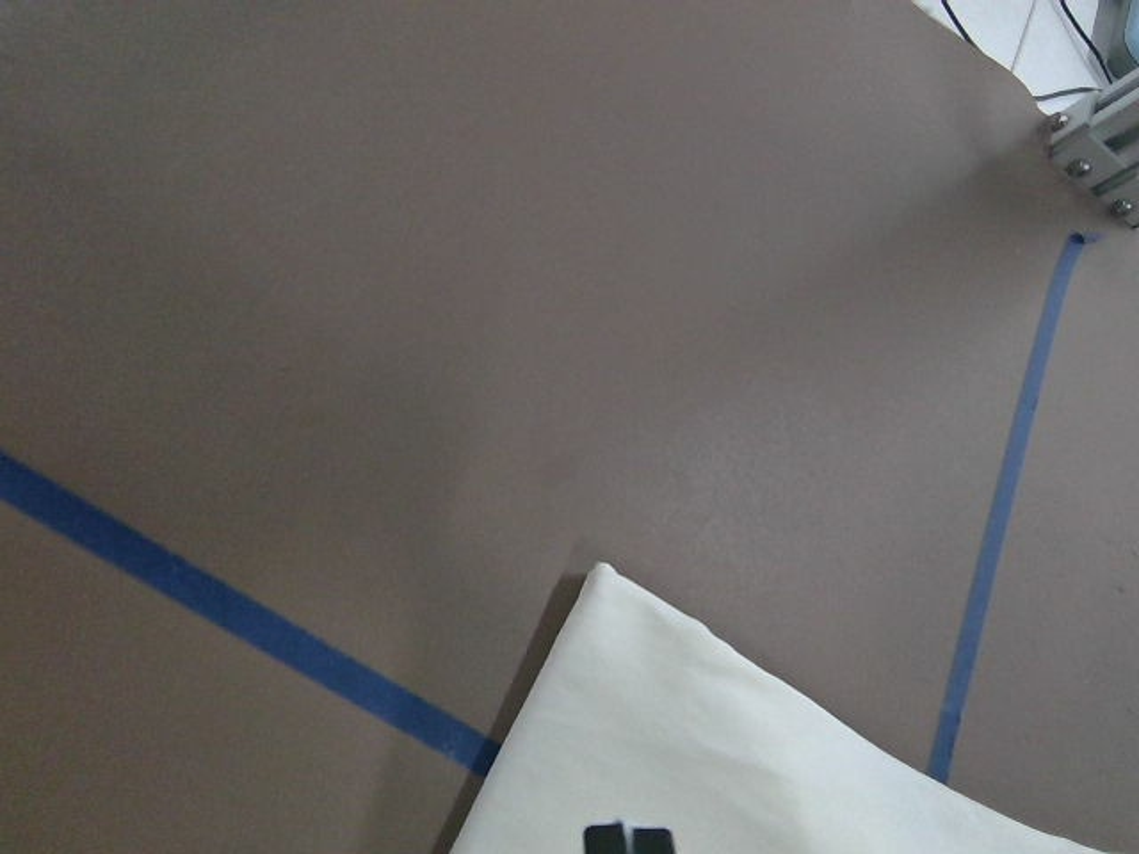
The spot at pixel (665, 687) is 0.0 centimetres above the table.
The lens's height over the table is 24.5 centimetres.
